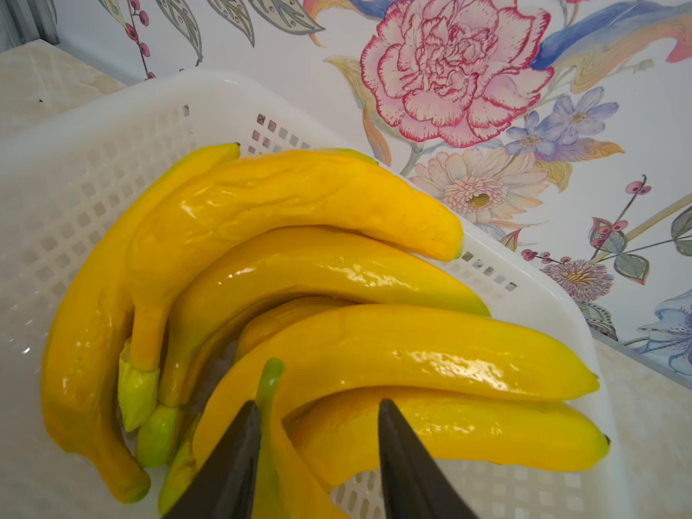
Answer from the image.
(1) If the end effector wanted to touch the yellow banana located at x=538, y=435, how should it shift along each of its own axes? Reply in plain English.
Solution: It's 4.1 in right, 1.9 in down and 1.0 in forward.
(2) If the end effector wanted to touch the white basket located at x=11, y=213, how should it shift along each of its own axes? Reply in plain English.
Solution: It's 5.6 in left, 1.7 in up and 2.5 in forward.
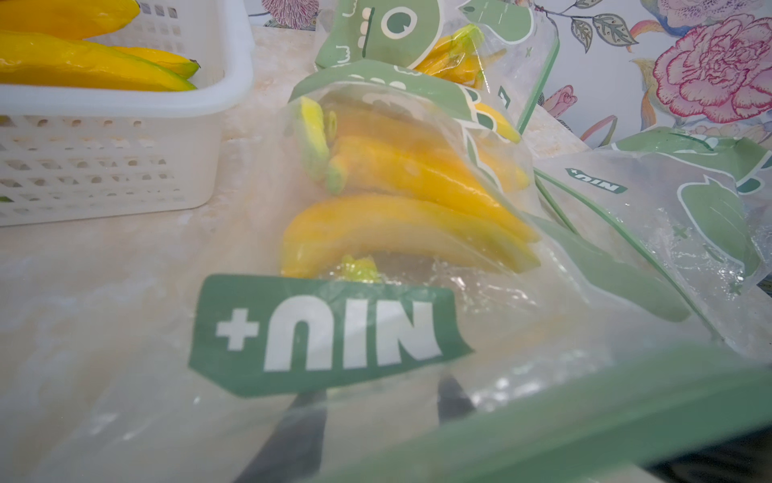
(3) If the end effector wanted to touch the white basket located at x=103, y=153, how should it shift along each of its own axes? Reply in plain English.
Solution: It's 5.4 in left, 2.4 in up and 2.9 in forward.
